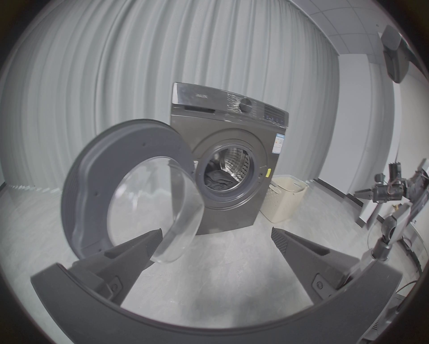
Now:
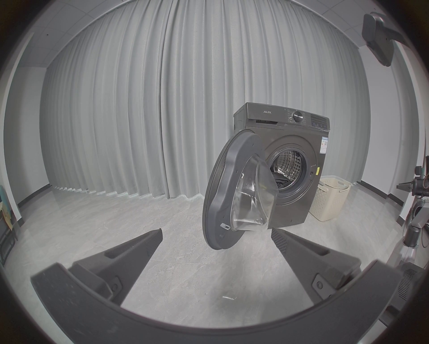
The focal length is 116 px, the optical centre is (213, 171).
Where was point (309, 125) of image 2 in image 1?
[261, 117]
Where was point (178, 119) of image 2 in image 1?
[116, 104]
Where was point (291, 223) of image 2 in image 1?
[238, 226]
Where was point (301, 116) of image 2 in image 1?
[250, 105]
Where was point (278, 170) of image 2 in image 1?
[225, 168]
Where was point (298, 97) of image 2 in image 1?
[259, 88]
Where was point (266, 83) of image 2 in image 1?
[223, 68]
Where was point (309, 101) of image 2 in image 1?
[272, 95]
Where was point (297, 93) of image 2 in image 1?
[258, 84]
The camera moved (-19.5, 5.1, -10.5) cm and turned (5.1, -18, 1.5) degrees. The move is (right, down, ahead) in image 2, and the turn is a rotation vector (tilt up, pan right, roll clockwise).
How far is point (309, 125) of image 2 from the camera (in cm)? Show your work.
In image 1: (261, 117)
Lens distortion: too large to triangulate
Estimated depth ~ 52.1 cm
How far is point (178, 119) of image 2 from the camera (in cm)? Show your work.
In image 1: (116, 104)
Lens distortion: too large to triangulate
Estimated depth ~ 101.1 cm
